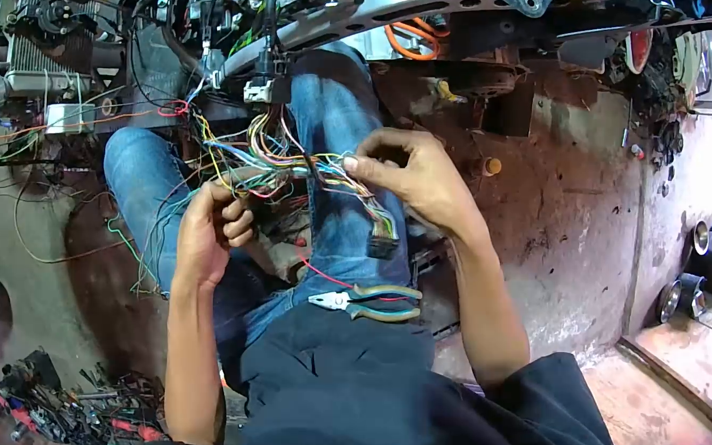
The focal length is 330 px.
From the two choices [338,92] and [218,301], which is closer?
[338,92]

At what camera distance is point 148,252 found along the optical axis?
14.88 inches

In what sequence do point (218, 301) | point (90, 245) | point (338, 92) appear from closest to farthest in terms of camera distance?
point (338, 92)
point (218, 301)
point (90, 245)

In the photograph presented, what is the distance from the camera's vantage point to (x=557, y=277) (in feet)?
3.652

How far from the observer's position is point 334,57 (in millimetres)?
375

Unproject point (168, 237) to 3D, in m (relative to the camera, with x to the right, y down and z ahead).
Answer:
(-0.251, 0.025, 0.388)

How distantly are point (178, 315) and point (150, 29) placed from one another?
22.74 inches

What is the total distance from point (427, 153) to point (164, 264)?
367 mm

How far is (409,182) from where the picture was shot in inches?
12.10

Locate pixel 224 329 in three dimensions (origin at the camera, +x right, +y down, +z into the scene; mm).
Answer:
(-197, 167, 454)

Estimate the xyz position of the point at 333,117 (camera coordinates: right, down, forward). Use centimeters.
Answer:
(-2.6, -12.4, 37.4)

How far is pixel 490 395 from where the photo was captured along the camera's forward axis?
0.321 m

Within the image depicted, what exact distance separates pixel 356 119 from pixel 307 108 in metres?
0.060

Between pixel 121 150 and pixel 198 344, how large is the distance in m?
0.272

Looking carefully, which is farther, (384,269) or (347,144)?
(384,269)

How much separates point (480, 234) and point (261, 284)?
0.350 meters

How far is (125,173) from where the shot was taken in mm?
347

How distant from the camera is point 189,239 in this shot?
0.312 metres

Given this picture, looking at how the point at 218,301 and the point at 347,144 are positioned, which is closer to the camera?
the point at 347,144

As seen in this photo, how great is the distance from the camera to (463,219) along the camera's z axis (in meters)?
0.306

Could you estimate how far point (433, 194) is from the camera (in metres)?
0.302

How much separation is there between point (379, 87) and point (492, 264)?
1.958ft

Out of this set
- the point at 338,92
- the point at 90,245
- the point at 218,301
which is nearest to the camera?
the point at 338,92
